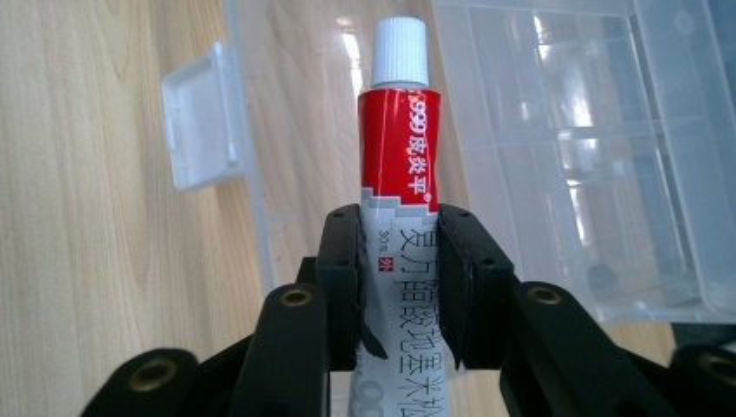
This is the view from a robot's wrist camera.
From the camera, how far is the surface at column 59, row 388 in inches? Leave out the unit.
9.0

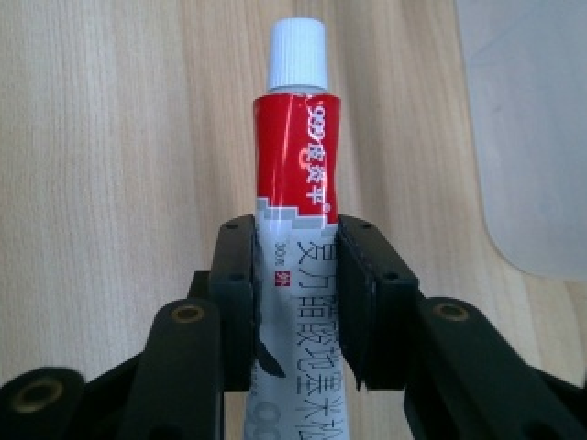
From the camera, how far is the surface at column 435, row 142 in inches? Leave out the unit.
6.6

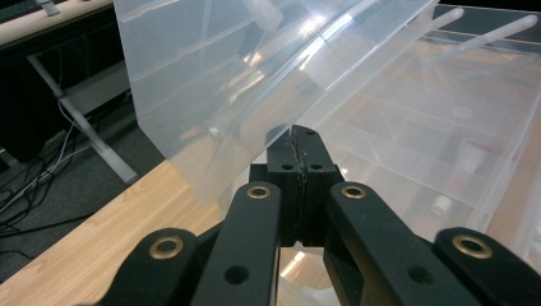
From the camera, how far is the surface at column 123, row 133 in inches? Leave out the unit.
66.3

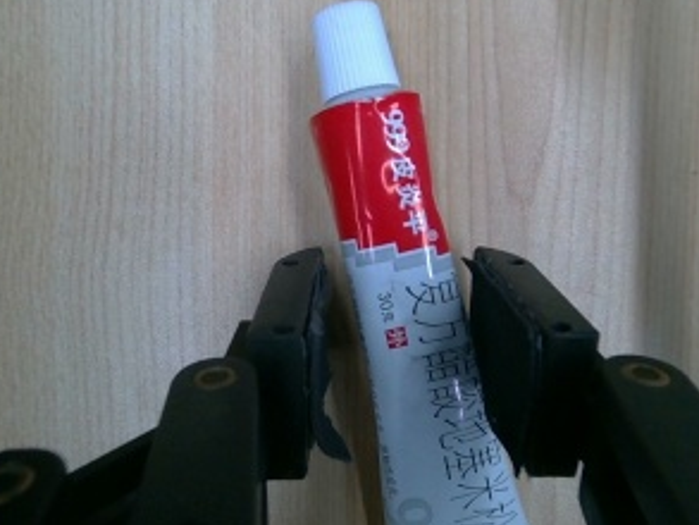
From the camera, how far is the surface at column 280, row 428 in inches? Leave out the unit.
2.7

